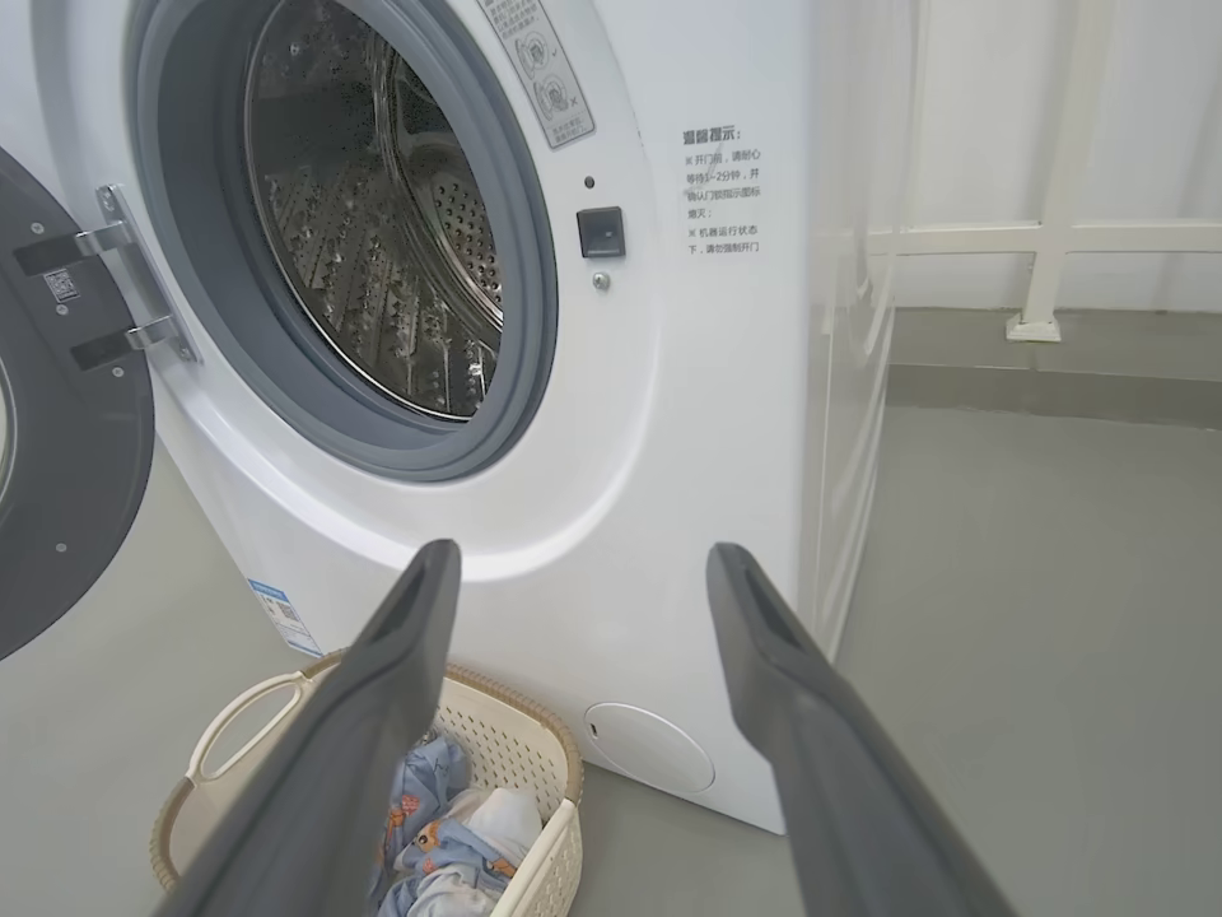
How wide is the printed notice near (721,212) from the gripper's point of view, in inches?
1.2 inches
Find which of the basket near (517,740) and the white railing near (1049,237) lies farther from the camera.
the white railing
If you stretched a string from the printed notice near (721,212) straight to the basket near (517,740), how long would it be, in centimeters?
41.7 centimeters
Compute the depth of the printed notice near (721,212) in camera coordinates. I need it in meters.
0.246 meters
